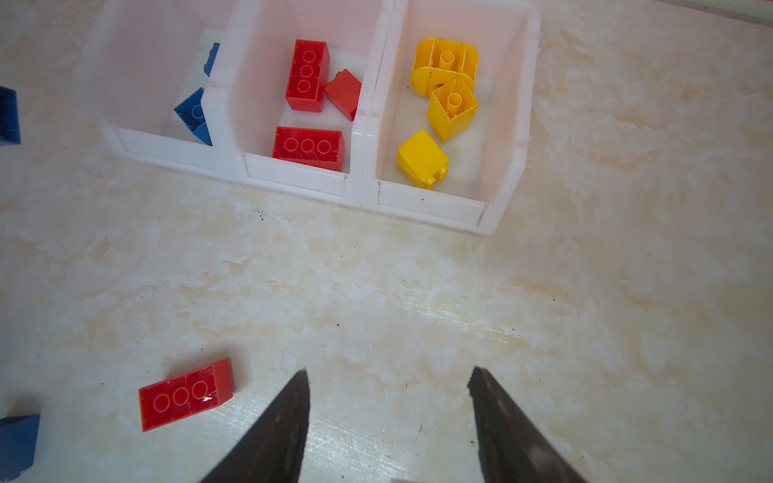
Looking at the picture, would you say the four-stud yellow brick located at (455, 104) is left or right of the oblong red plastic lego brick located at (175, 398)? Right.
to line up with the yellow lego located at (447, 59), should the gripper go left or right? Right.
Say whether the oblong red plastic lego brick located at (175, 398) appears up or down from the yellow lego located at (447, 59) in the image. Down.
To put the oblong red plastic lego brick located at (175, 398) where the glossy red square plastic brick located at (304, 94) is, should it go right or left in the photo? Right.
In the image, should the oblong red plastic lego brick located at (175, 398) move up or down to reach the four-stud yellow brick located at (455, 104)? Up.
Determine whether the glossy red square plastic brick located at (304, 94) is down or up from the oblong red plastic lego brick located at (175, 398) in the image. Up.
